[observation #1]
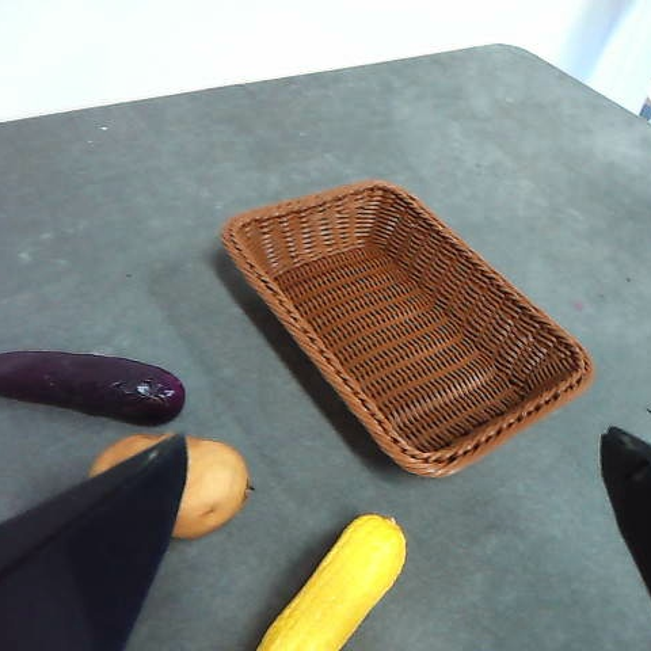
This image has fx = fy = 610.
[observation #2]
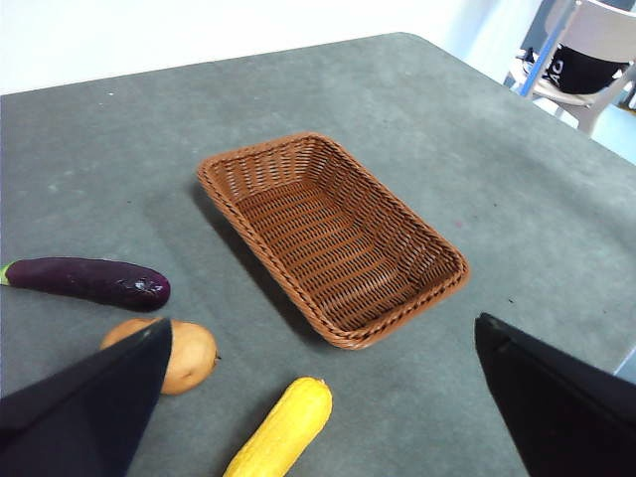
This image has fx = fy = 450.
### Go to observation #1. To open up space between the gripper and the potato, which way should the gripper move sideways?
Right

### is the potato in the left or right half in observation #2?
Left

